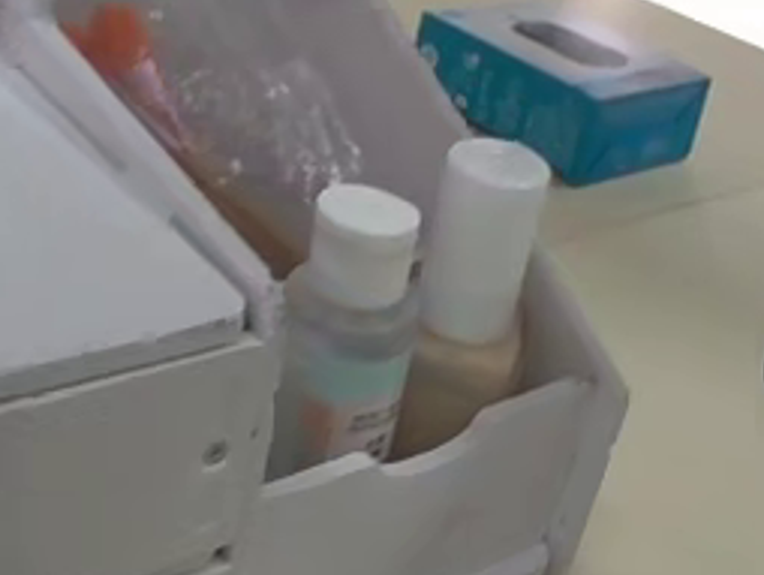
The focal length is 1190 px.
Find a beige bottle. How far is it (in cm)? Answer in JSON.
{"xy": [464, 368], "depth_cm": 28.6}
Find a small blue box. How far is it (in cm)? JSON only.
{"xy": [606, 106], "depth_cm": 53.2}
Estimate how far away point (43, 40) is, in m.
0.268
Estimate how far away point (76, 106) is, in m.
0.257
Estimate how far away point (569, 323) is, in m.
0.296
